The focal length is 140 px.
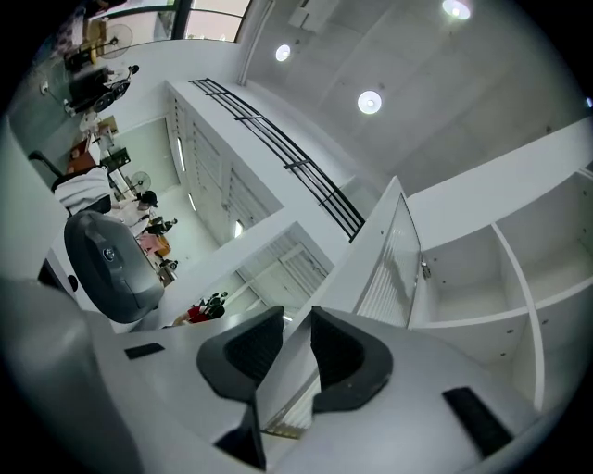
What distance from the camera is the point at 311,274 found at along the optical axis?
2410 mm

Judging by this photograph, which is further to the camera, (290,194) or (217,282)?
(290,194)

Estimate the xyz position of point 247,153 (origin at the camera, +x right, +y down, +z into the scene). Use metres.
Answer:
(-0.652, -1.125, 1.631)

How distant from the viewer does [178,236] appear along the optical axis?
4.821 meters

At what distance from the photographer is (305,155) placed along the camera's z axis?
2421 mm

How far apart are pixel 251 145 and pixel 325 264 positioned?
1.874 metres

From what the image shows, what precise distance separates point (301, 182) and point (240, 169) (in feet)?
3.123

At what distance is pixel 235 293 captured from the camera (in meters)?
5.464

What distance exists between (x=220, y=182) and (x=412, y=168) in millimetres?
4780

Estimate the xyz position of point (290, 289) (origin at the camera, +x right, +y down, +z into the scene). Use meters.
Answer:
(-0.171, 1.294, 3.426)

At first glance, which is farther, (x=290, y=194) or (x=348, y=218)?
(x=348, y=218)

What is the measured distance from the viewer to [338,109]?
2.854 metres

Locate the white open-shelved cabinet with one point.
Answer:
(519,277)

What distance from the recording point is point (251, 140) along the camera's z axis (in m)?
1.729

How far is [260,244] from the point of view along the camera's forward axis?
1.273 m

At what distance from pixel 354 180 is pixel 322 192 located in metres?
1.664

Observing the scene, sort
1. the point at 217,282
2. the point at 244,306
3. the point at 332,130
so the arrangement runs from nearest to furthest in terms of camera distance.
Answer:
1. the point at 217,282
2. the point at 332,130
3. the point at 244,306

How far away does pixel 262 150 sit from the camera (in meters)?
1.735

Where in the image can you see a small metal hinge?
(423, 271)
